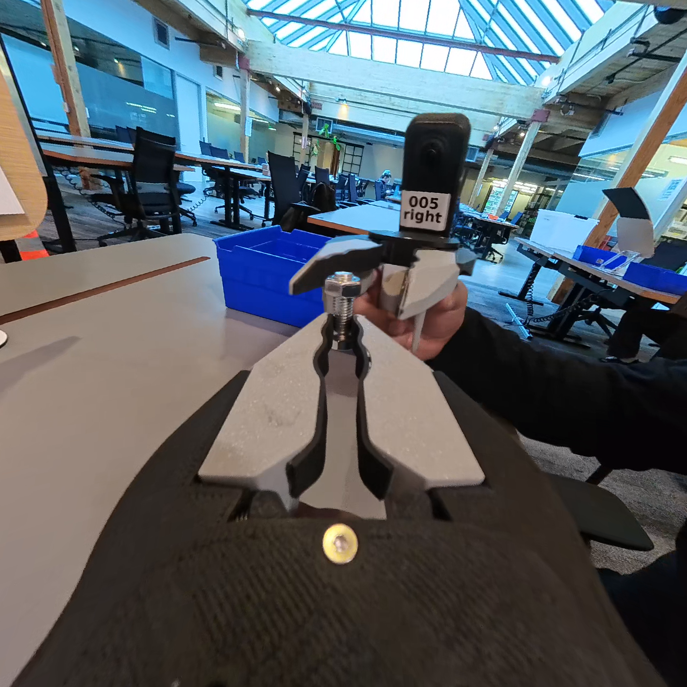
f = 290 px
What distance is there between the spot at [333, 205] and the spot at [224, 276] in centimetres?
~208.5 centimetres.
how far is the spot at [526, 275] from the spot at [193, 11] in real life
[centimetres]
~724.8 centimetres.
Tell me how far into the scene the spot at [333, 205] sits, measured from the camera. [centimetres]
~225.4 centimetres.
Are the camera and the spot at [224, 276] less than 31 centimetres apart? Return a boolean.
False
Which one's nearer, the spot at [526, 275] or the spot at [423, 620]?
The spot at [423, 620].
From where this photo was taken, how far away is the spot at [547, 483] in centimetres?
~6.3 centimetres.
how far away is the spot at [193, 11] from the camera in this shot
[centimetres]
~489.4 centimetres.
